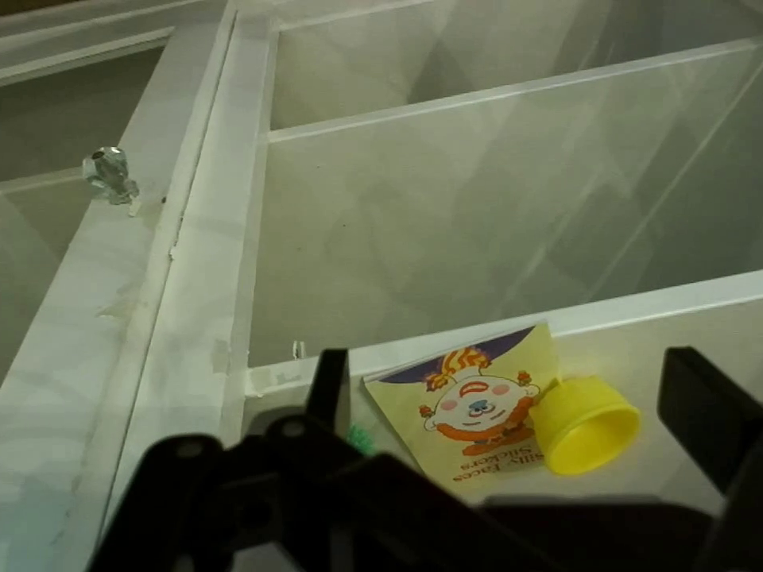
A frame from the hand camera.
**Question:** Can you tell whether the yellow bowl is broader than 10 centimeters? Return a boolean.
**Answer:** false

**Question:** Estimate depth: the booklet. (Unit: cm) Leave out the unit.
**Answer:** 34.4

**Question:** Work out how far the yellow bowl is from the camera's viewpoint. (Unit: cm) Leave out the unit.
**Answer:** 33.2

